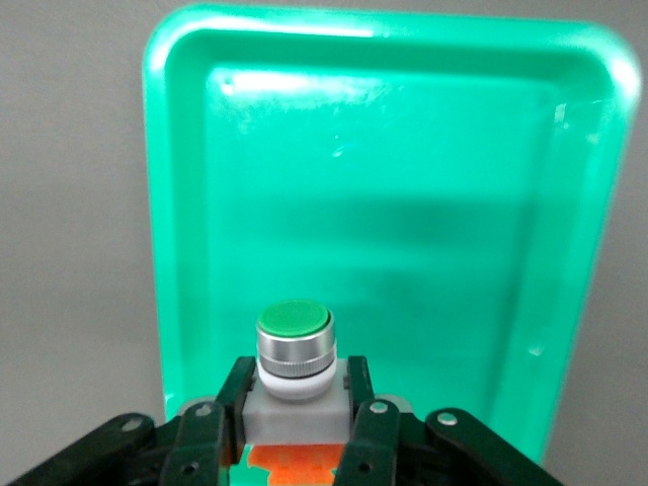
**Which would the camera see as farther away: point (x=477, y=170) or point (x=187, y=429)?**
point (x=477, y=170)

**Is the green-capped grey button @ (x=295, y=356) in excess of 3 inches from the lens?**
yes

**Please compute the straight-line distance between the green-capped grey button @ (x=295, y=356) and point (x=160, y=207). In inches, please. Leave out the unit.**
6.2

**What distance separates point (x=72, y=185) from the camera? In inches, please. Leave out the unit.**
10.5

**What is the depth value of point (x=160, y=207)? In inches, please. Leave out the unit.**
9.4

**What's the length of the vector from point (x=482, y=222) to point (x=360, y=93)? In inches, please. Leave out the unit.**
4.4

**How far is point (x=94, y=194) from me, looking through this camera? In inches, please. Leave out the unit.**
10.5

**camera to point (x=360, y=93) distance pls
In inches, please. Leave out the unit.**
9.4

